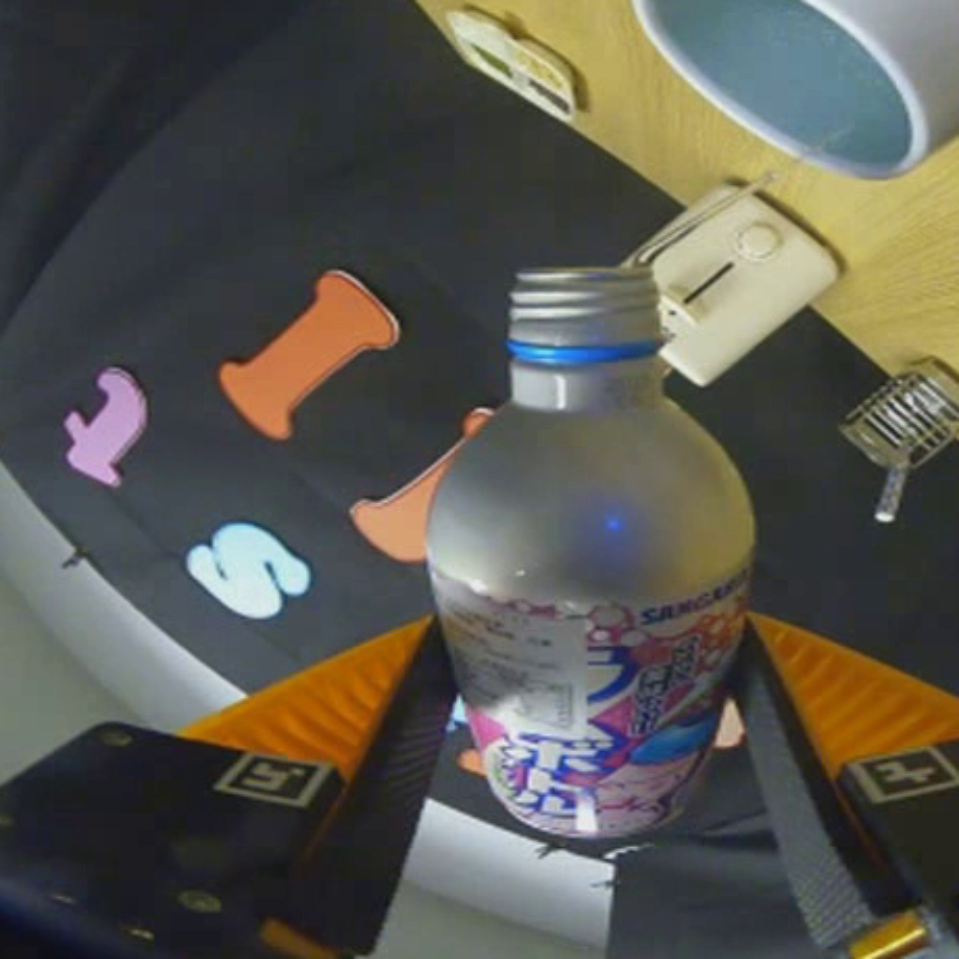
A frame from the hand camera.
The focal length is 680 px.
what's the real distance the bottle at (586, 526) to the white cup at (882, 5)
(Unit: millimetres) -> About 102 mm, straight-line.
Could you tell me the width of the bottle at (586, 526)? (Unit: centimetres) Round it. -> Around 6 cm, I'd say.
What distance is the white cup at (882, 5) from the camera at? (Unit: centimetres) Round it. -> It's about 8 cm away.
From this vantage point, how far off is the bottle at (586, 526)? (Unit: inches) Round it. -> The depth is 4 in.
